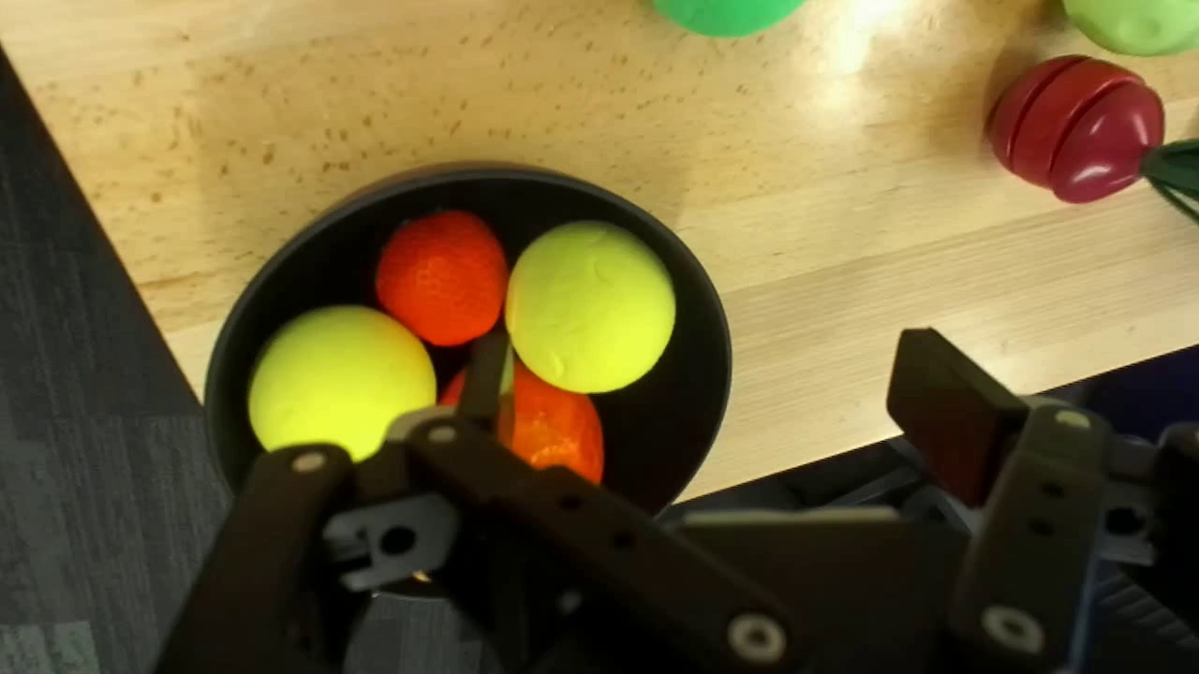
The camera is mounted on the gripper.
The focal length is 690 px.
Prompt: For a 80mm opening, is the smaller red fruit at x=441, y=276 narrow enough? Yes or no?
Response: Yes

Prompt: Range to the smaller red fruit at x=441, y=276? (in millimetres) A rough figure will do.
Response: 222mm

